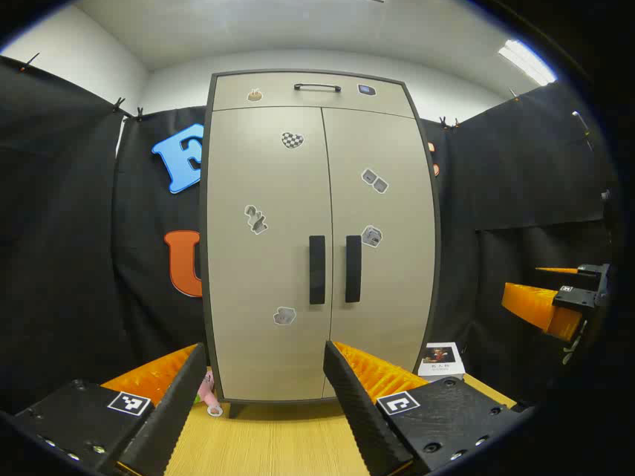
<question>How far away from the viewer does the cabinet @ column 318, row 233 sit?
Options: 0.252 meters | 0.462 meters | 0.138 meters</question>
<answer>0.462 meters</answer>
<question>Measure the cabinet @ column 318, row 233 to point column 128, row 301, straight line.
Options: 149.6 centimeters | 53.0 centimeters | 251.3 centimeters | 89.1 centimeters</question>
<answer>89.1 centimeters</answer>
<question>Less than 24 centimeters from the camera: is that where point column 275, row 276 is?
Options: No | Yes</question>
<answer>No</answer>
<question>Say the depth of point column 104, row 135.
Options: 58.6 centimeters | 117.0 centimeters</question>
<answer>58.6 centimeters</answer>
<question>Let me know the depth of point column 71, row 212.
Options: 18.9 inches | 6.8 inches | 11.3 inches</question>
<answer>18.9 inches</answer>
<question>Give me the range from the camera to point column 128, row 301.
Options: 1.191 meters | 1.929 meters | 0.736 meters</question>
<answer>0.736 meters</answer>
